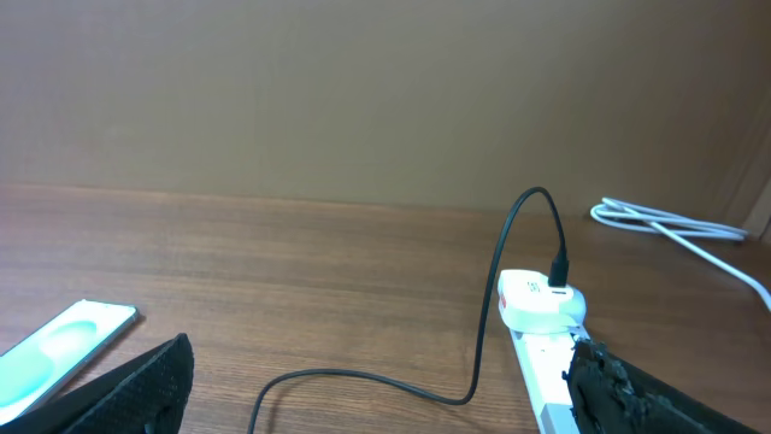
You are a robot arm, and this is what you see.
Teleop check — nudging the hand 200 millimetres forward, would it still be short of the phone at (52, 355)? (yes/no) No.
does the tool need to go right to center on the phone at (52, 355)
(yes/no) No.
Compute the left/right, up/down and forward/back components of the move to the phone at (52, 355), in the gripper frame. Left by 272 millimetres, down by 165 millimetres, forward by 169 millimetres.
